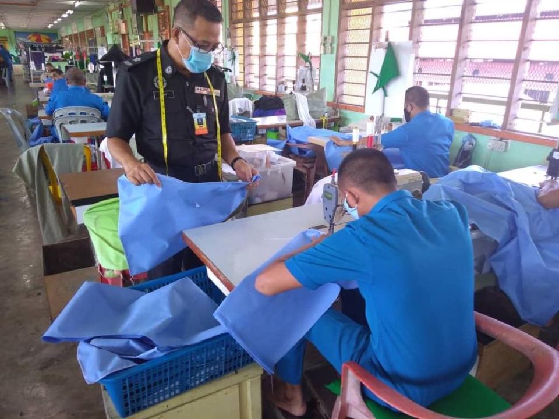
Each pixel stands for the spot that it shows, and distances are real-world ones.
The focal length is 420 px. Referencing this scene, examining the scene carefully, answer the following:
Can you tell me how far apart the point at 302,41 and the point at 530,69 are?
148 inches

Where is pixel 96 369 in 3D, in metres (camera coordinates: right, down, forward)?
(-0.50, 0.44, 1.13)

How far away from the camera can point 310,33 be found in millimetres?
6703

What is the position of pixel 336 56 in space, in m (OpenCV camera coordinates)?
(0.84, -2.25, 6.14)

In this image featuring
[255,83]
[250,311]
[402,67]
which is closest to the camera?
[250,311]

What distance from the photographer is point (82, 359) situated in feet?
3.90

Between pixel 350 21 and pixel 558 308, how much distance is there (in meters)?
5.07

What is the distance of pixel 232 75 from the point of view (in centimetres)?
744

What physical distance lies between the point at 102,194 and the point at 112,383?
52.7 inches

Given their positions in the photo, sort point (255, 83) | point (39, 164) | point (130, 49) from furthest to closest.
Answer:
point (130, 49), point (255, 83), point (39, 164)

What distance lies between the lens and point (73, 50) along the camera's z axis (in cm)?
1720

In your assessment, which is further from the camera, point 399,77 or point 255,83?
point 255,83

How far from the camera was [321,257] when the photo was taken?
1.10 m

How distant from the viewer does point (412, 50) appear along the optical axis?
3811mm

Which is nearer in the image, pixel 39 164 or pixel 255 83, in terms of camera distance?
pixel 39 164

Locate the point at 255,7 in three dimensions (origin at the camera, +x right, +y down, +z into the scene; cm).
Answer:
(-44, -375, 775)

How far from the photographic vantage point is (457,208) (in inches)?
51.4

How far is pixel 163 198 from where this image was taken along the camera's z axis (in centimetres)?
167

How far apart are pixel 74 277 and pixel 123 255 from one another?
20.9 inches

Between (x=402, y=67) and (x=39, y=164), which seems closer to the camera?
(x=39, y=164)

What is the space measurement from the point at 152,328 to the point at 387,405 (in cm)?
74

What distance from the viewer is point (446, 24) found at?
180 inches

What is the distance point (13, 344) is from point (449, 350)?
226 centimetres
